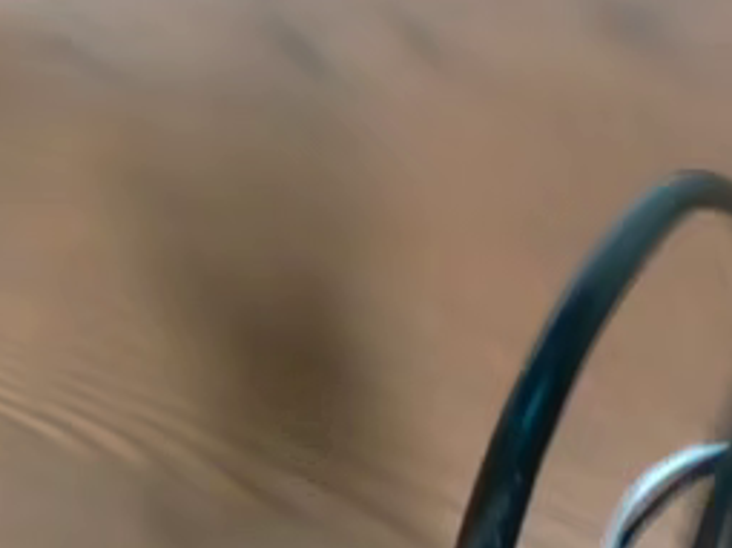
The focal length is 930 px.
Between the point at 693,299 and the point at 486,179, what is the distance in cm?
11.3

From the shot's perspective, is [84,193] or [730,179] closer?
[730,179]

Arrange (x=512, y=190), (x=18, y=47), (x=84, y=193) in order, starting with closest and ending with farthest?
(x=512, y=190) < (x=84, y=193) < (x=18, y=47)

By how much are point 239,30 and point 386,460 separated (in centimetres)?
26.9

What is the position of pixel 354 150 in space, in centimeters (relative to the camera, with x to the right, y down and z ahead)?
(-0.5, -6.1, 47.1)

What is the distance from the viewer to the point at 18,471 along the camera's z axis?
0.56m

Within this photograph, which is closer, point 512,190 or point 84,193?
point 512,190

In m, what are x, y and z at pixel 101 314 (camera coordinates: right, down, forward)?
(-0.151, 0.024, 0.549)

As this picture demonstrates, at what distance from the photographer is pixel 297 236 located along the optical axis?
1.570 ft

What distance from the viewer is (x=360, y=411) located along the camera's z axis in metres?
0.43

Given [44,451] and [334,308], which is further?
[44,451]

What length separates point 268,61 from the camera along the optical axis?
20.61 inches

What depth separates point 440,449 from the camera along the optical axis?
40.0 centimetres

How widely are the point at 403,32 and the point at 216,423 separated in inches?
8.60

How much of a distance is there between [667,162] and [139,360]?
0.30 meters

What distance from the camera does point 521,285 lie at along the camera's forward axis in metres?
0.40

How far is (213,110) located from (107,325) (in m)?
0.14

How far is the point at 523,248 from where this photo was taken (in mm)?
403

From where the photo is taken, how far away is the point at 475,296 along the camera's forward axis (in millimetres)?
410

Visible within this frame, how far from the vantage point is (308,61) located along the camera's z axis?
506 mm

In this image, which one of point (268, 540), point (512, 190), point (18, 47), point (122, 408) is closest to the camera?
point (512, 190)

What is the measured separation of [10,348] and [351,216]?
0.852 ft

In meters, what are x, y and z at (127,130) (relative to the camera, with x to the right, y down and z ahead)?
(-0.142, -0.085, 0.578)
